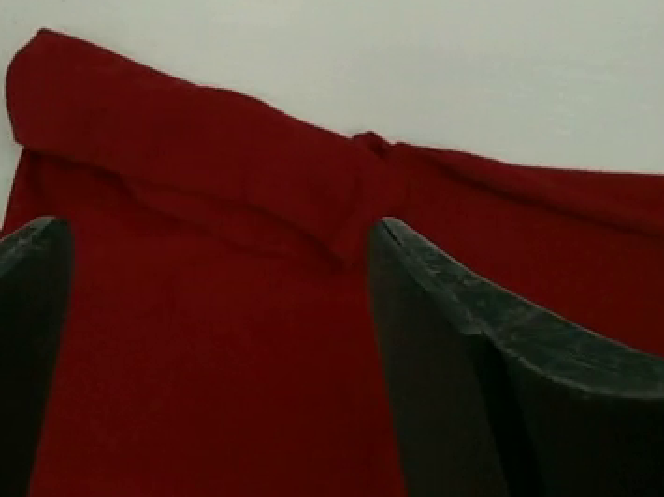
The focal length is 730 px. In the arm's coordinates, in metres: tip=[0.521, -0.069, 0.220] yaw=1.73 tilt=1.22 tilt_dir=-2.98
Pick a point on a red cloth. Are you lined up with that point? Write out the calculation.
Red cloth: at (216, 451)
Going straight down, the gripper lands at: (238, 326)
Error right in the image ≈ -0.010 m
Error up in the image ≈ -0.052 m
Image right, in the arm's axes = (cos(yaw), sin(yaw)) = (cos(1.73), sin(1.73)) = (-0.159, 0.987)
Image up, in the arm's axes = (-sin(yaw), cos(yaw)) = (-0.987, -0.159)
Move = error right × image right + error up × image up = -0.010 × (-0.159, 0.987) + (-0.052) × (-0.987, -0.159) = (0.053, -0.002) m
New position = tip + move = (0.521, -0.069) + (0.053, -0.002) = (0.574, -0.071) m
Length of the move = √(0.053² + (-0.002)²) = 0.053 m
Lined up (within 0.02 m)? 0.053 ≥ 0.02, so no
